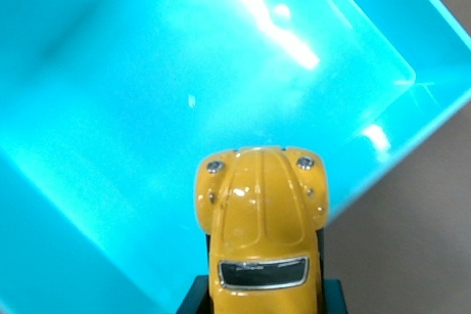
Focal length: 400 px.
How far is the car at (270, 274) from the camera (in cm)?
13.8
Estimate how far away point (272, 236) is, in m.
0.13
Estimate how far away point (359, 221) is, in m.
0.34
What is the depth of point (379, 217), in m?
0.34
